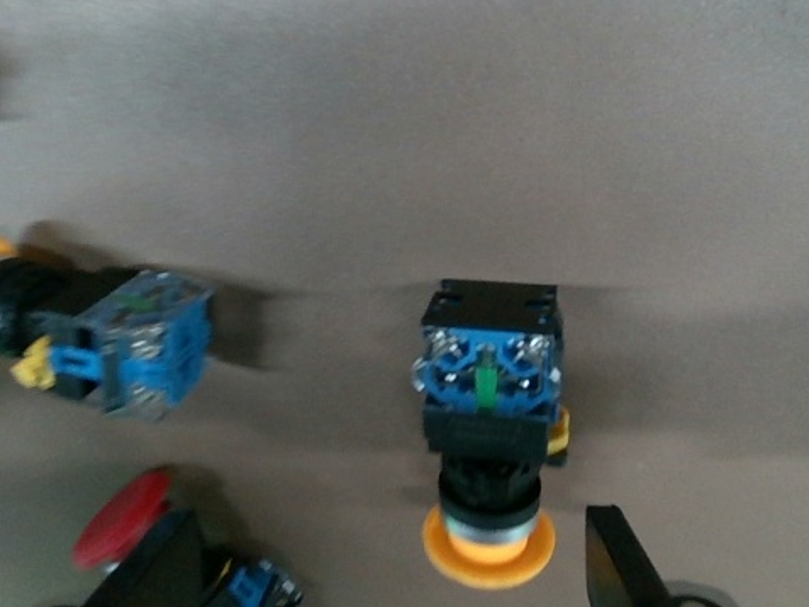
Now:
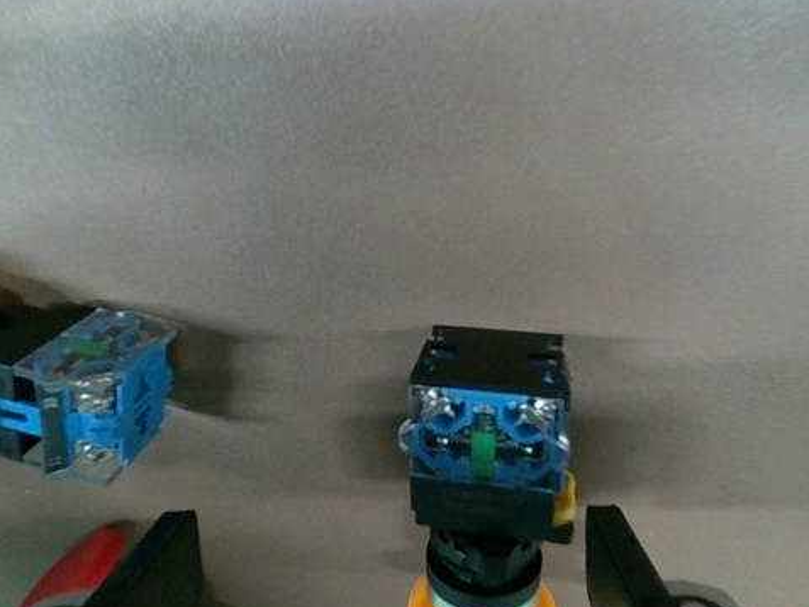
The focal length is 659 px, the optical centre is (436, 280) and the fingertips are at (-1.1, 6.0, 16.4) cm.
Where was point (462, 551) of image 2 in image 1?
[469, 476]
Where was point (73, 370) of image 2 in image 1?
[127, 321]
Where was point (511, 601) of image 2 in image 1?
[513, 519]
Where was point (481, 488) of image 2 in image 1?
[485, 418]
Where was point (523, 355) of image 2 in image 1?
[520, 301]
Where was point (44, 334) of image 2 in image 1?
[99, 292]
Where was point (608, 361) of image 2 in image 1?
[597, 309]
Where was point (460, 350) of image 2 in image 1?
[465, 298]
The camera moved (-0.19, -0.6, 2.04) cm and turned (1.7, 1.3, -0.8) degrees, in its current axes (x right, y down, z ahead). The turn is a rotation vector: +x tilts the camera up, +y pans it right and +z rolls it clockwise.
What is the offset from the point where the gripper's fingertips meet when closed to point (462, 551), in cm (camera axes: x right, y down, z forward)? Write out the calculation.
Match in image 1: (469, 476)
Lens distortion: small
Corrected for the turn = (469, 476) rotated by (-1.7, -1.3, 0.8) degrees = (451, 498)
Disparity in y = 498 - 551 = -53 px
Pixels from centre = 498 - 280 = 218 px
Depth = (focal length · move down - pixels from centre · move ahead) / disparity = (659 · (-0.6) - 218 · 2.04) / (-53) = (-395.4 - 444.72) / (-53) = -840.12 / (-53) = 15.9 cm
Right of the camera = (x - centre x) · depth / focal length = (462 - 436) · 15.9 / 659 = 0.6 cm
Down from the camera = (y - centre y) · depth / focal length = (551 - 280) · 15.9 / 659 = 6.5 cm
From the fingertips = (right, down, depth) - fingertips = (0.6, 6.5, 15.9) - (-1.1, 6.0, 16.4) = (1.7, 0.5, -0.5) cm
If I closed now, would that point be between the fingertips? yes
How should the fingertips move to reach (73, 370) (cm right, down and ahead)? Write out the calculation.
Match in image 1: (127, 321)
Lens distortion: small
Corrected for the turn = (127, 321) rotated by (-1.7, -1.3, 0.8) degrees = (107, 337)
Disparity in x = 107 - 73 = 34 px
Pixels from centre = 107 - 436 = -329 px
Depth = (focal length · move right - pixels from centre · move ahead) / disparity = (659 · (-0.19) - (-329) · 2.04) / 34 = (-125.21 - (-671.16)) / 34 = 545.95 / 34 = 16.1 cm
Right of the camera = (x - centre x) · depth / focal length = (73 - 436) · 16.1 / 659 = -8.9 cm
Down from the camera = (y - centre y) · depth / focal length = (370 - 280) · 16.1 / 659 = 2.2 cm
From the fingertips = (right, down, depth) - fingertips = (-8.9, 2.2, 16.1) - (-1.1, 6.0, 16.4) = (-7.8, -3.8, -0.3) cm
If I closed now, would that point be between the fingertips? no
